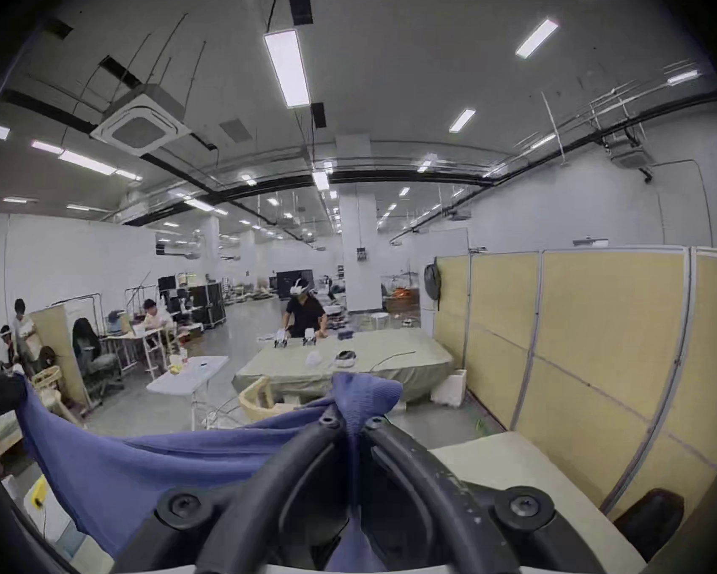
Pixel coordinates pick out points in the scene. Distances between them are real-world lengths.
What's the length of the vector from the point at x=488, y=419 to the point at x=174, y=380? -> 2481 millimetres
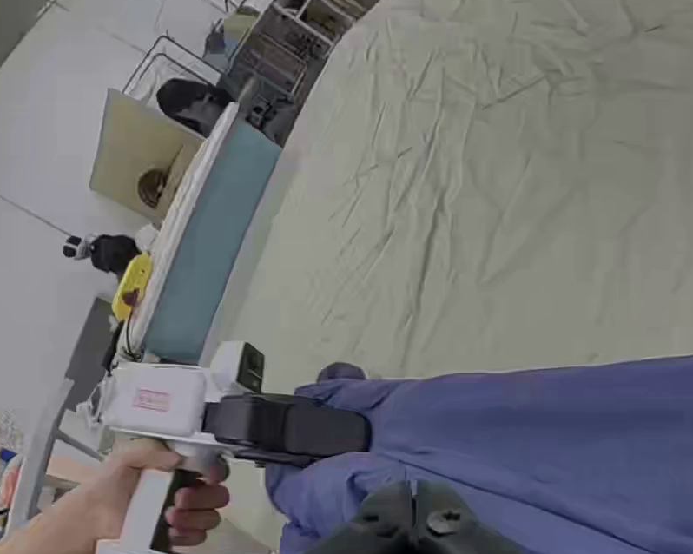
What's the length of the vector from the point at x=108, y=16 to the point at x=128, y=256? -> 3071 millimetres
